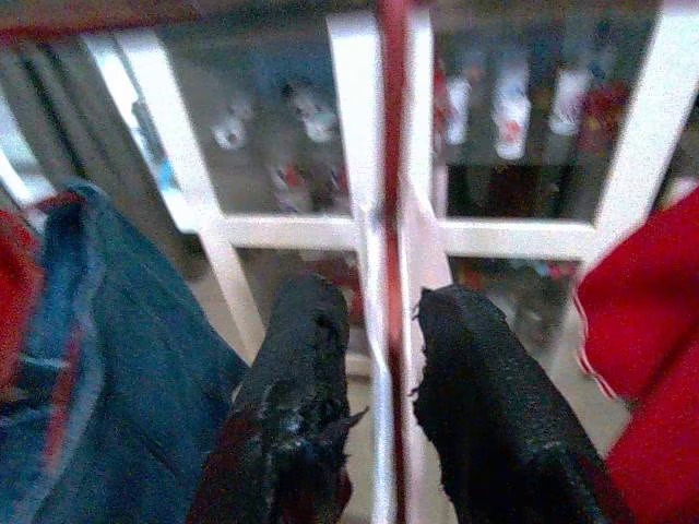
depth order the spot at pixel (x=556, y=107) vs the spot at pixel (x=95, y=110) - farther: The spot at pixel (x=95, y=110).
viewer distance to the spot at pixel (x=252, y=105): 83 centimetres.
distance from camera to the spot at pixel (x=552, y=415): 6 centimetres.
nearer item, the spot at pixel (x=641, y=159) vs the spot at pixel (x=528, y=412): The spot at pixel (x=528, y=412).
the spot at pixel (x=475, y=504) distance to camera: 7 centimetres.
